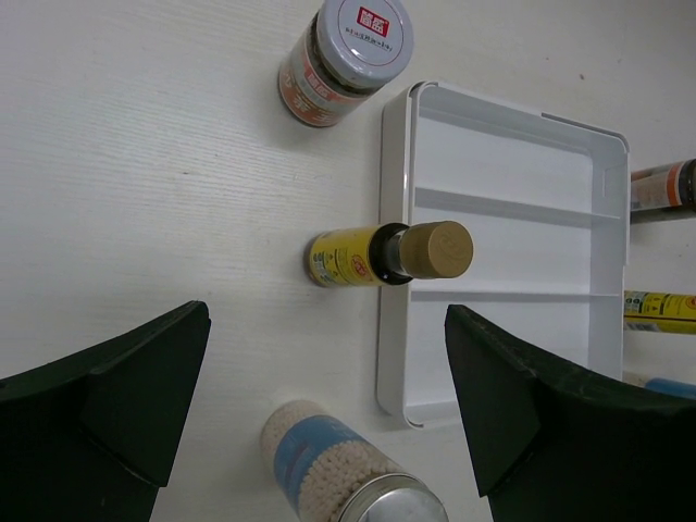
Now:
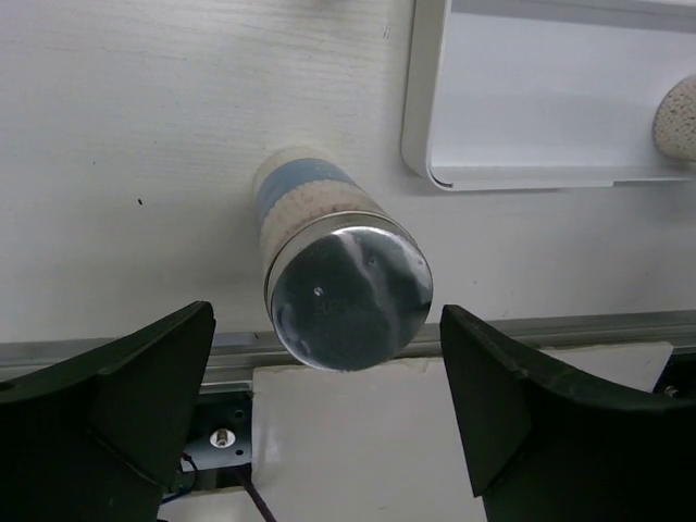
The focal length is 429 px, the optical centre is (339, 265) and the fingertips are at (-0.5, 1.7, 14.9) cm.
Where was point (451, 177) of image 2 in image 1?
[421, 418]
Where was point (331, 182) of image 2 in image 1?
[353, 443]
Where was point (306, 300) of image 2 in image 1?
out of view
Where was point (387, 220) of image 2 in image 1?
[411, 477]
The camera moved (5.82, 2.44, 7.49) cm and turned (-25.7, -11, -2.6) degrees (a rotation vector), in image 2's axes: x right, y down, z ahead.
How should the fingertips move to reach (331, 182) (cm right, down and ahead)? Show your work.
Match in image 1: (353, 443)
Lens distortion: small
With the camera's turn undone = (353, 443) rotated by (25.7, 11, 2.6) degrees = (431, 245)
Shift in x = 431 - 331 = 100 px
Pixels from centre = 431 - 339 = 92 px
Depth = (focal length * move right - pixels from centre * move ahead) / shift = (429 * 5.82 - 92 * 7.49) / 100 = (2496.78 - 689.08) / 100 = 1807.7 / 100 = 18.1 cm
Right of the camera = (x - centre x) * depth / focal length = (331 - 339) * 18.1 / 429 = -0.3 cm
Down from the camera = (y - centre y) * depth / focal length = (182 - 265) * 18.1 / 429 = -3.5 cm
Offset = (right, down, depth) - fingertips = (-0.3, -3.5, 18.1) - (-0.5, 1.7, 14.9) = (0.2, -5.2, 3.2) cm
Between the fingers? no
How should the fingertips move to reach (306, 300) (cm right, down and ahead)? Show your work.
Match in image 1: out of view, so can't triangulate
Estimated depth: about 14.1 cm
Right of the camera = (x - centre x) * depth / focal length = (306 - 339) * 14.1 / 429 = -1.1 cm
Down from the camera = (y - centre y) * depth / focal length = (300 - 265) * 14.1 / 429 = 1.2 cm
Offset = (right, down, depth) - fingertips = (-1.1, 1.2, 14.1) - (-0.5, 1.7, 14.9) = (-0.6, -0.5, -0.8) cm
Between the fingers? yes
